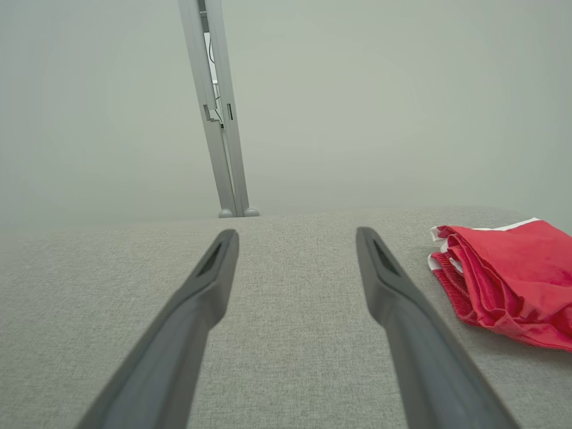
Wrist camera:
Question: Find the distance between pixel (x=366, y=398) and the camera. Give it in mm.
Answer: Somewhere near 203mm.

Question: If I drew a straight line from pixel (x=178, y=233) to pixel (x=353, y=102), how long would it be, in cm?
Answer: approx 45.6cm

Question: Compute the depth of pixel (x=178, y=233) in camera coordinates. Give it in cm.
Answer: The camera is 42.5cm from pixel (x=178, y=233).

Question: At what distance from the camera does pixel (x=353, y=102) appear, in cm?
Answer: Somewhere near 63.4cm.

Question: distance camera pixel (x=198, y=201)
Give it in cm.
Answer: 76.2cm from the camera.

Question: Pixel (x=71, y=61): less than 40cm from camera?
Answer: nope

